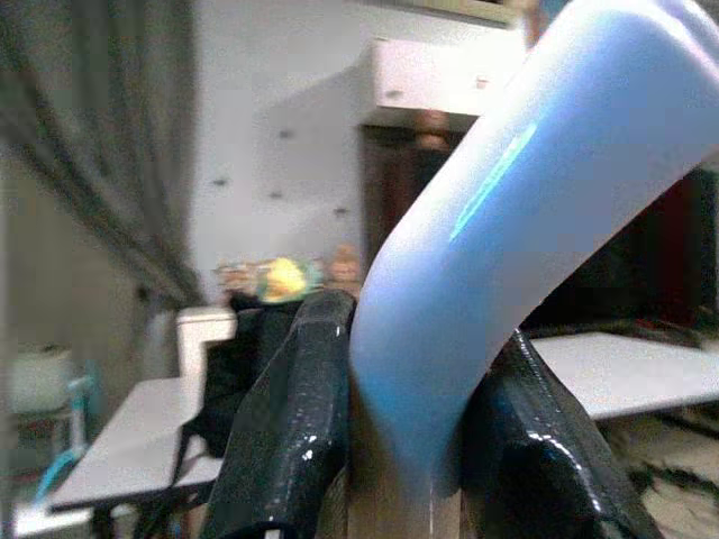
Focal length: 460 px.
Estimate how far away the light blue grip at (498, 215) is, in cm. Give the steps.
Physical size: about 2.2 cm
Endpoints: (441, 169), (570, 272)
Size in pixels = sqrt((570 - 441)^2 + (272 - 169)^2) = 165 px
Distance from the camera = focal length * physical size / size in pixels = 460 * 2.2 / 165 = 6.1 cm
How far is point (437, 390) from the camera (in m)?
0.062
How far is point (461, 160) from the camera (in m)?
0.062
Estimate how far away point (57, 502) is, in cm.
66.1
